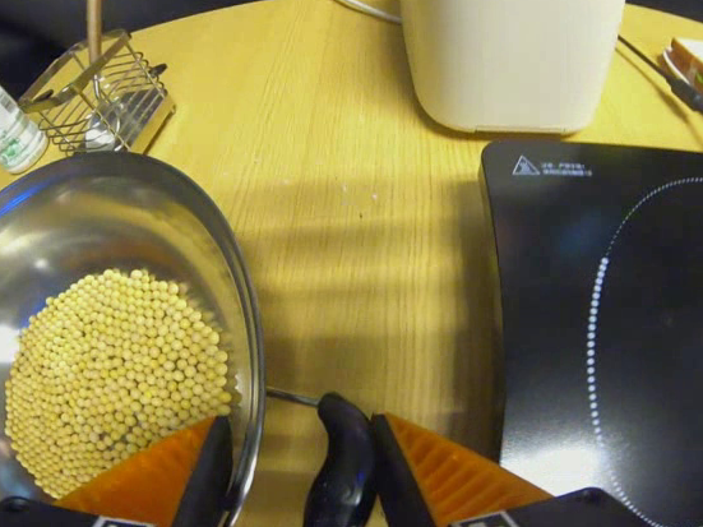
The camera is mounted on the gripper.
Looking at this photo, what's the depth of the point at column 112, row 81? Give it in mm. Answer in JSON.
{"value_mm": 286}
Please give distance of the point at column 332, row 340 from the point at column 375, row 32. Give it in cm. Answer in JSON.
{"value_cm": 34.0}
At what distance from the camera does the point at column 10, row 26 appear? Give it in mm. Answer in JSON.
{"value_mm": 385}
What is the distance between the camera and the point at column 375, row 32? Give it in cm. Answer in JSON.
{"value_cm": 35.5}
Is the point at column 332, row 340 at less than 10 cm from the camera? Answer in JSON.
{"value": false}
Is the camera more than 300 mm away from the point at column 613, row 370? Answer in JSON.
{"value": false}
